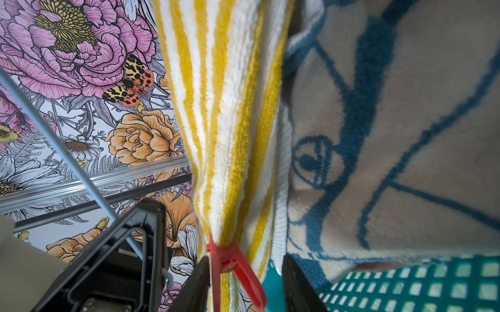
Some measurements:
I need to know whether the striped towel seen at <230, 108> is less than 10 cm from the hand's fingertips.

Yes

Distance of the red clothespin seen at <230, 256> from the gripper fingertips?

Approx. 9 mm

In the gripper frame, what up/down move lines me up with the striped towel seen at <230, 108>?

74 mm up

